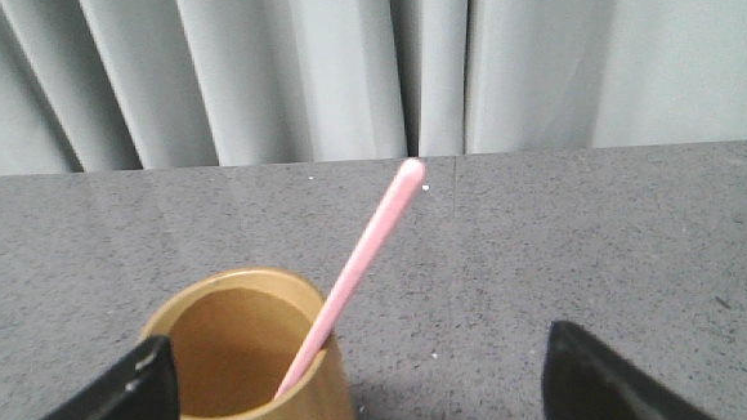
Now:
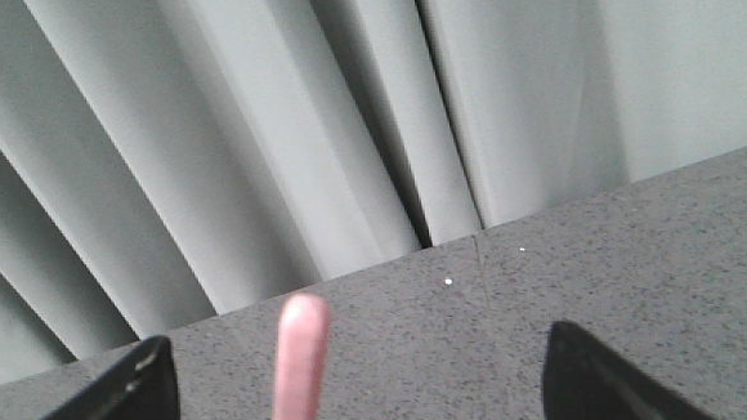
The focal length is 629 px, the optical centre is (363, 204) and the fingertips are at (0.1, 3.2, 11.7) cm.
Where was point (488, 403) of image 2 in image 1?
[436, 282]
